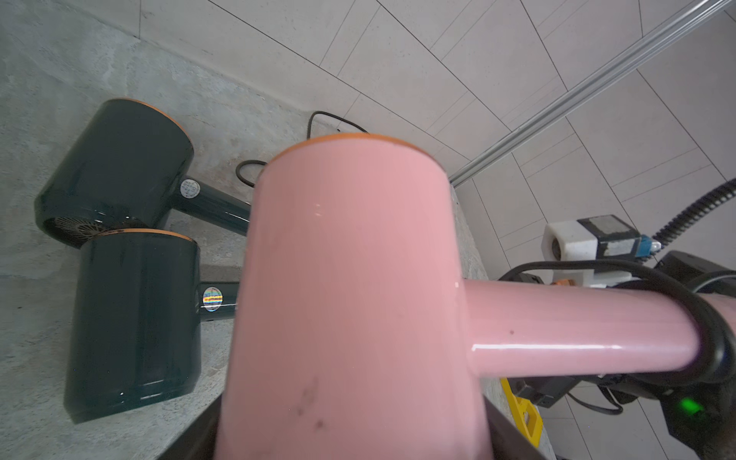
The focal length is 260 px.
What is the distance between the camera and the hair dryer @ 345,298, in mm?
Roughly 62mm.
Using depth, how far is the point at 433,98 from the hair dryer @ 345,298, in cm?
Roughly 60.2cm.
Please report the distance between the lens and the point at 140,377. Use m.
Roughly 0.162m.
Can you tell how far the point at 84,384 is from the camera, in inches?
Roughly 6.1in.
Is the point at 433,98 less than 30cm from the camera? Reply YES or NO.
NO.
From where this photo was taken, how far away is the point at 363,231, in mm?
Roughly 67mm.
